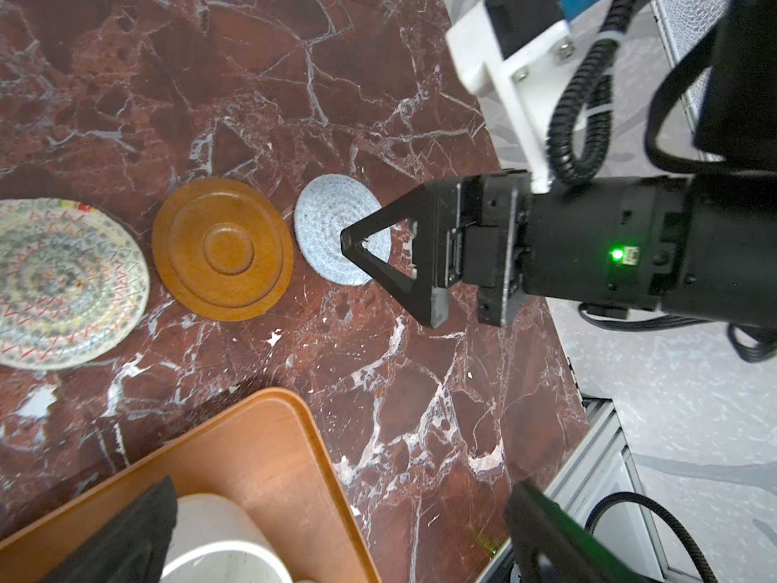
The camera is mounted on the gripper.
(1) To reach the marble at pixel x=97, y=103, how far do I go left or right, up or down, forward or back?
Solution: left 0.175 meters; up 0.098 meters; forward 0.230 meters
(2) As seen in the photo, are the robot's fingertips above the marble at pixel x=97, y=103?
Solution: no
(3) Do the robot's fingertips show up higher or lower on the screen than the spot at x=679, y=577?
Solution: higher
